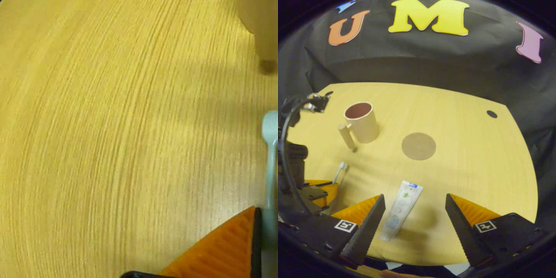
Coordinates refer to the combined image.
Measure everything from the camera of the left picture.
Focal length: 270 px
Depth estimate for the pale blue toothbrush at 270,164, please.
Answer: 14.4 cm
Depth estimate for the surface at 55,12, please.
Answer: 31.3 cm
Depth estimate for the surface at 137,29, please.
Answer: 23.8 cm
